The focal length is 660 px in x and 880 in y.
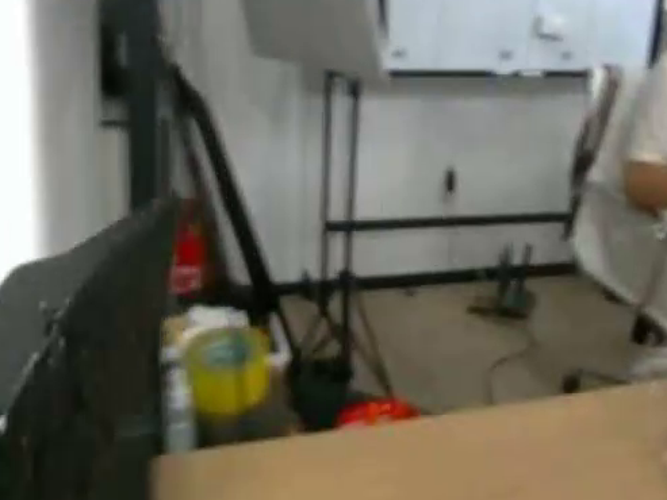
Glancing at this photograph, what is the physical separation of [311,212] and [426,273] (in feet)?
2.149

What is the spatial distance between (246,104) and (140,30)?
2.221 meters

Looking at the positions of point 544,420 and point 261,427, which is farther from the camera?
point 261,427

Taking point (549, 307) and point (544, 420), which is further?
point (549, 307)

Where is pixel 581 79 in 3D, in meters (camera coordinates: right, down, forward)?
(1.224, -0.634, 3.146)

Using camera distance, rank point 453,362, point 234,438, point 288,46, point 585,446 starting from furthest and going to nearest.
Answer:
point 453,362 → point 288,46 → point 234,438 → point 585,446

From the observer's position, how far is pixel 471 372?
2711 mm

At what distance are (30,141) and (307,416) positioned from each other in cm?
160.5

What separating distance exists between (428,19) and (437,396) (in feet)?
3.964

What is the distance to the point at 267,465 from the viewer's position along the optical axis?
0.680 metres

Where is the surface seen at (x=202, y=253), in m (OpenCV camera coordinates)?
(-0.514, 0.008, 2.646)

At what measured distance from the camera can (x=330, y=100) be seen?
270.0 centimetres

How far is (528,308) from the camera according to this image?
3167 millimetres

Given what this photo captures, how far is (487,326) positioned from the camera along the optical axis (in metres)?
3.065

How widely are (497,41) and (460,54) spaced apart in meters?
0.189

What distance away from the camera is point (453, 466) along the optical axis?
691 millimetres

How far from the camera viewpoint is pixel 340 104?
2927 mm

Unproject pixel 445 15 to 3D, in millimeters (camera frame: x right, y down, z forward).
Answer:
(494, -770, 2824)

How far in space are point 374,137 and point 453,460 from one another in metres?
2.437

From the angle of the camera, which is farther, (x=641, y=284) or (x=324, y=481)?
(x=641, y=284)

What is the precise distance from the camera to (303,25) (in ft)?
5.862

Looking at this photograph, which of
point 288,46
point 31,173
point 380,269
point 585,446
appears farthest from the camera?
point 380,269

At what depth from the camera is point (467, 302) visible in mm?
3270
